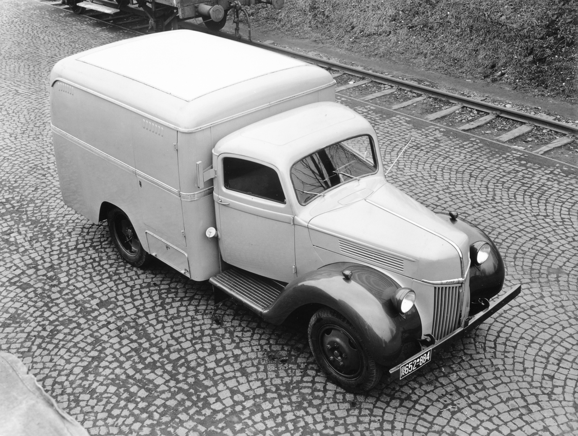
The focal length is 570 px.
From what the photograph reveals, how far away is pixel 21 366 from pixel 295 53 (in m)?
9.90

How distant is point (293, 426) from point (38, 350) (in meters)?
2.62

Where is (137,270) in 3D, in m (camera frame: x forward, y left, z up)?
(6.68, 1.78, -0.61)

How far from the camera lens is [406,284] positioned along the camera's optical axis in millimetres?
4738

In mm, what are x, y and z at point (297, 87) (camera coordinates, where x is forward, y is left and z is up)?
(5875, -87, 1345)

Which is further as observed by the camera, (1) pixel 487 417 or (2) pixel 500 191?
(2) pixel 500 191

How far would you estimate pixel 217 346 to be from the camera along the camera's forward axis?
5504 millimetres

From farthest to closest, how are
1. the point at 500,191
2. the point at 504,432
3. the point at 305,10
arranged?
1. the point at 305,10
2. the point at 500,191
3. the point at 504,432

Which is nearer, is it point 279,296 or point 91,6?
point 279,296

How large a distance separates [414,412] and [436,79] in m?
8.77

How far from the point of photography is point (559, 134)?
9.45 m

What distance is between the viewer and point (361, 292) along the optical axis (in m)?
4.54

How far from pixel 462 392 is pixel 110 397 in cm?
306

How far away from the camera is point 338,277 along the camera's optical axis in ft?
15.4

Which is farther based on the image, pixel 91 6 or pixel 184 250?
pixel 91 6

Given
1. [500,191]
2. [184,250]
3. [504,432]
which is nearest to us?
[504,432]

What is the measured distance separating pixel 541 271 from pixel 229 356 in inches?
144

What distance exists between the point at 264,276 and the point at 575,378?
296cm

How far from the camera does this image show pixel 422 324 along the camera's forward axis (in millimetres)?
4738

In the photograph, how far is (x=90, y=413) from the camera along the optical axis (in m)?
4.79

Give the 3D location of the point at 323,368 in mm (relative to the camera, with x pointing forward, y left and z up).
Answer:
(5055, -303, -1334)

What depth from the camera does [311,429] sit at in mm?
4609

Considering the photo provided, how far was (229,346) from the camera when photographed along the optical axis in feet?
18.1
